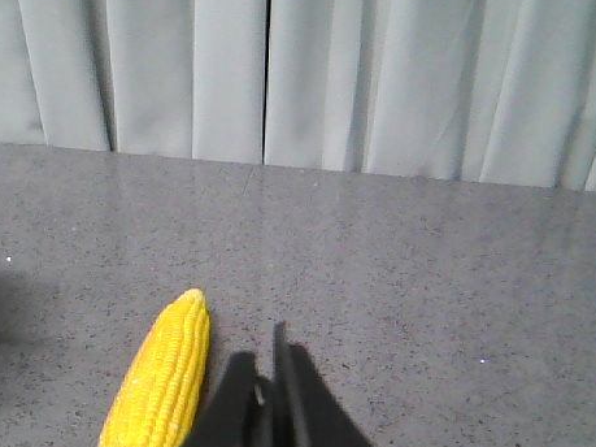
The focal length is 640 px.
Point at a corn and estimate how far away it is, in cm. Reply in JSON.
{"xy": [148, 422], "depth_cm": 37.3}
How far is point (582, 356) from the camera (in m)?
0.50
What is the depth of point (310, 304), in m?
0.55
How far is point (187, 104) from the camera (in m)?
0.80
